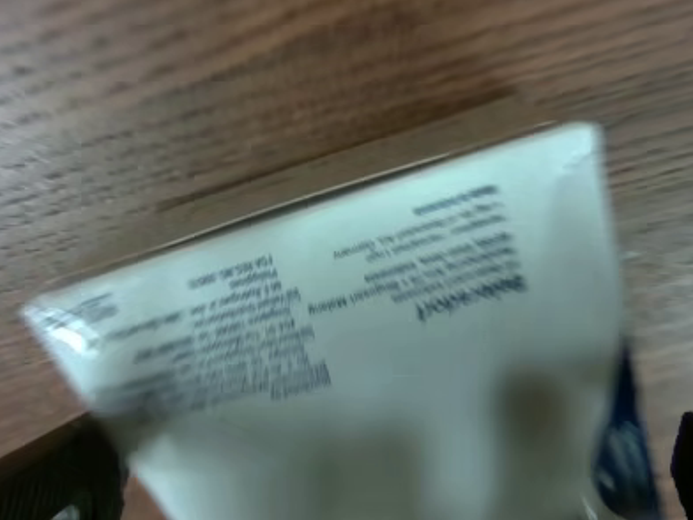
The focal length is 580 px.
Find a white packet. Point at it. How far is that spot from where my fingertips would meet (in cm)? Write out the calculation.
Where the fingertips would meet: pixel (414, 438), depth: about 9.5 cm
White packet: pixel (343, 365), depth: about 8.1 cm
Ahead = object depth - fingertip depth = 8.1 - 9.5 = -1.4 cm
Right of the fingertips: about -1.0 cm
Down from the fingertips: about -1.6 cm
Total distance = sqrt(ahead^2 + right^2 + down^2) = sqrt((-1.4)^2 + (-1.0)^2 + (-1.6)^2) = 2.3 cm
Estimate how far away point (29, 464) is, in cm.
7.1
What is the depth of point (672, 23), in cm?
10.7
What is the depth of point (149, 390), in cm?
8.1
